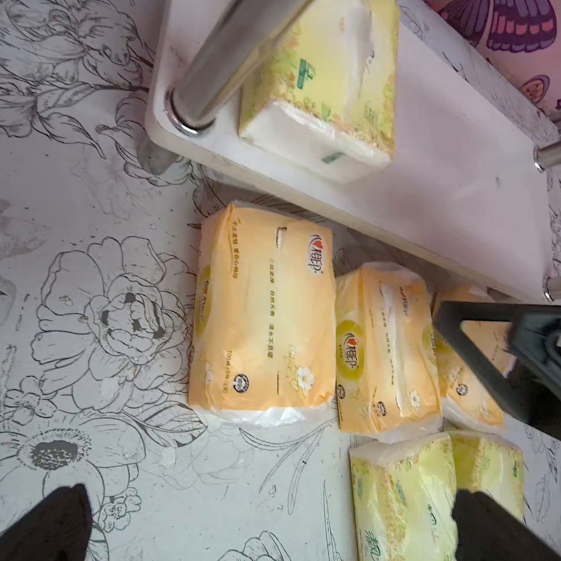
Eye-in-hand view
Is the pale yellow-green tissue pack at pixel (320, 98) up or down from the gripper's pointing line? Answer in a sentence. For pointing at the pale yellow-green tissue pack at pixel (320, 98), the required vertical shift in gripper coordinates is up.
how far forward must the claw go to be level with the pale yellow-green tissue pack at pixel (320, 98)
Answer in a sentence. The axial distance from the jaws to the pale yellow-green tissue pack at pixel (320, 98) is 7.0 inches.
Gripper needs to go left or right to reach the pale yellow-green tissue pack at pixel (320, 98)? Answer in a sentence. Relative to the gripper, the pale yellow-green tissue pack at pixel (320, 98) is on the right.
